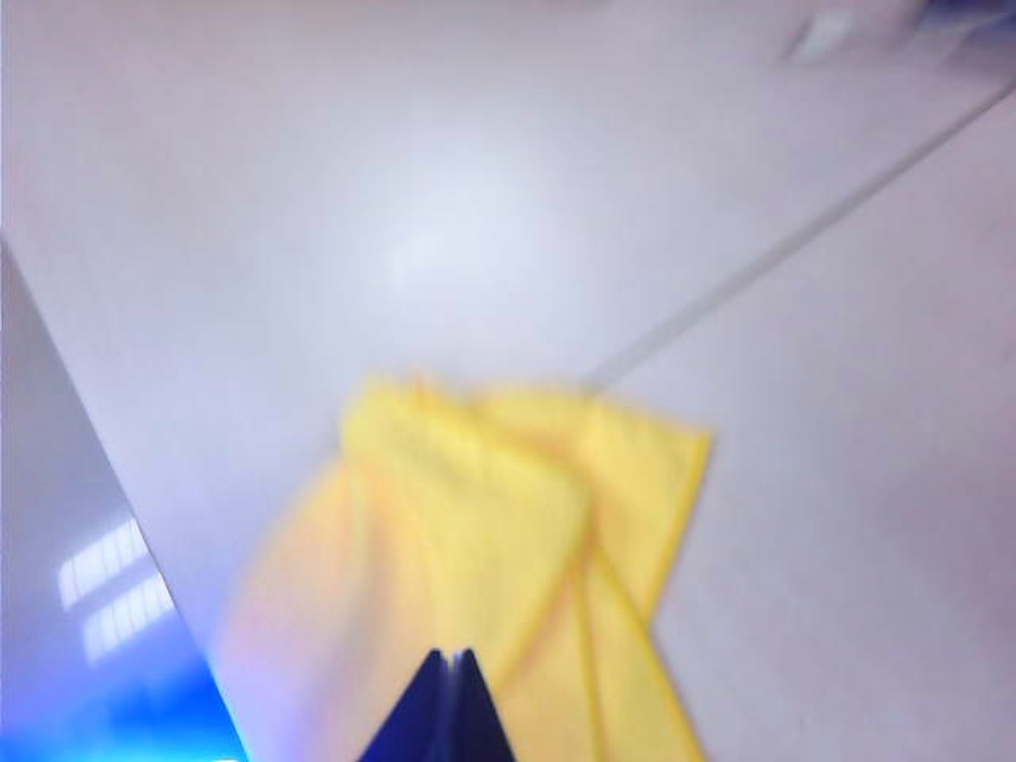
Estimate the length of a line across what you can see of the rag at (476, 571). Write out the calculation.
Physical size ≈ 18.0 cm
Edges: (249, 568), (670, 574)
Size in the image = √((670 − 249)² + (574 − 568)²) = 421 px
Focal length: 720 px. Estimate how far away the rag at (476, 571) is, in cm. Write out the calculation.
Distance = focal length × physical size ÷ size in the image = 720 × 18.0 ÷ 421 = 30.8 cm
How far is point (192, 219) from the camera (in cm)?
39.1
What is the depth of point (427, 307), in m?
0.356
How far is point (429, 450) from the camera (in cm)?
32.2
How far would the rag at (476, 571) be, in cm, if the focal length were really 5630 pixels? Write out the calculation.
Distance = focal length × physical size ÷ size in the image = 5630 × 18.0 ÷ 421 = 240.7 cm
